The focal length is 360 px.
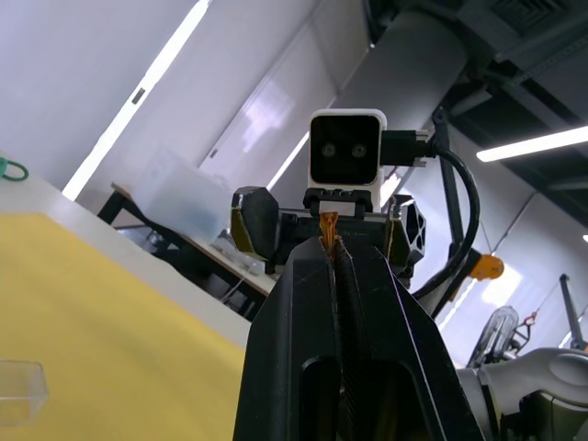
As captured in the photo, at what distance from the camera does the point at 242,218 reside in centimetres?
17.5

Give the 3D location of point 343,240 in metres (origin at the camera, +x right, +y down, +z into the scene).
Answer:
(0.012, 0.005, 0.087)

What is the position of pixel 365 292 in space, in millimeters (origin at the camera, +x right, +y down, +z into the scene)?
(13, 13, 67)

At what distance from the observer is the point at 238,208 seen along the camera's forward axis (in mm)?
173

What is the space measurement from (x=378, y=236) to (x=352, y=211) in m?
0.023

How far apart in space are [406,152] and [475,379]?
0.252m

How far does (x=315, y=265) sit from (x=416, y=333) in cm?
2.3

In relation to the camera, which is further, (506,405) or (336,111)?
(506,405)

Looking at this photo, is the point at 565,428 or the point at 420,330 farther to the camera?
the point at 565,428

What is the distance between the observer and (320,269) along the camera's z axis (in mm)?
72

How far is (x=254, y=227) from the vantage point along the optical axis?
0.183 metres

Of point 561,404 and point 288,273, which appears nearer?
point 288,273

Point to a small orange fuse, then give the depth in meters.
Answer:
(326, 225), 0.104 meters

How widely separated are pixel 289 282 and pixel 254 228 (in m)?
0.115

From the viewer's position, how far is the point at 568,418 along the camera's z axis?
278 mm

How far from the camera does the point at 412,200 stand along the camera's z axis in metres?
0.211

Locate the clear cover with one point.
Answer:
[18,390]

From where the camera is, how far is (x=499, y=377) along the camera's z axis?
329 mm

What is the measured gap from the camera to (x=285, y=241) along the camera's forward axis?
0.207m
